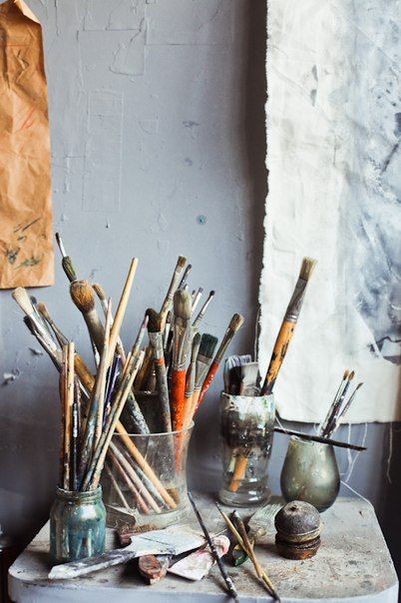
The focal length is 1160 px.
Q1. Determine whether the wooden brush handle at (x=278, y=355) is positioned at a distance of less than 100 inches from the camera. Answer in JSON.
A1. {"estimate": true}

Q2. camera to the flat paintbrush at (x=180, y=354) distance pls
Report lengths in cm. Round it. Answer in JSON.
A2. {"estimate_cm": 161}

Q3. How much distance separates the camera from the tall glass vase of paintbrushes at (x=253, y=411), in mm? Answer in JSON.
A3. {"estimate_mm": 1684}

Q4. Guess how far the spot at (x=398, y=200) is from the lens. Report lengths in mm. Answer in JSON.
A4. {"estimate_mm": 1758}

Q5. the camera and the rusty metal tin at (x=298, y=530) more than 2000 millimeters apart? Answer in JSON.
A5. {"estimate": false}

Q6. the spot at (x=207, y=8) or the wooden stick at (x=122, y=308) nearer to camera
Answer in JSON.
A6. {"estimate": "wooden stick at (x=122, y=308)"}

